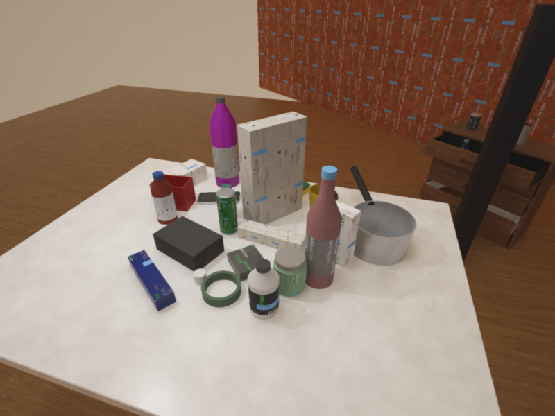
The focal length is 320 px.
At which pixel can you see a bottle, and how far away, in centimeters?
[224, 145], 107.3 centimeters

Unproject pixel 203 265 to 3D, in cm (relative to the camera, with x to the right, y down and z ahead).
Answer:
(-18.9, 14.7, 82.3)

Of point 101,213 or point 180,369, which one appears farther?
point 101,213

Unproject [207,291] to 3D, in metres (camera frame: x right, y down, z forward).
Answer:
(-0.165, 0.198, 0.762)

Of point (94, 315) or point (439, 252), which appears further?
point (439, 252)

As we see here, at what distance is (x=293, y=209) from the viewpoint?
103.0cm

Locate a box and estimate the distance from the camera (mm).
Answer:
(244, 261), 810 mm

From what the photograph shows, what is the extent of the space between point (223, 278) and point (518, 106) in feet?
5.361

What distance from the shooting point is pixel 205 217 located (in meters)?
1.012

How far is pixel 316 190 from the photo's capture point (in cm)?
98.7

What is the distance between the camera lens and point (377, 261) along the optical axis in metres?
0.832

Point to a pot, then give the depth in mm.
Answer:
(381, 225), 958 mm

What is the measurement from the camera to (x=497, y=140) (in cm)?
164.7

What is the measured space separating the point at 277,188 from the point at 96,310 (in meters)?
0.541

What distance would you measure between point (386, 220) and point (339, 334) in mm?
404

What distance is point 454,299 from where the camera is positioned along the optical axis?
747 mm

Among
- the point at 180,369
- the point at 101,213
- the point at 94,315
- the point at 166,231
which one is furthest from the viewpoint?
the point at 101,213

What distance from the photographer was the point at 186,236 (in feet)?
2.769

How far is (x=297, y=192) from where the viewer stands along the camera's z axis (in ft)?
3.293

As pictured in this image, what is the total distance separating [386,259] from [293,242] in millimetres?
241
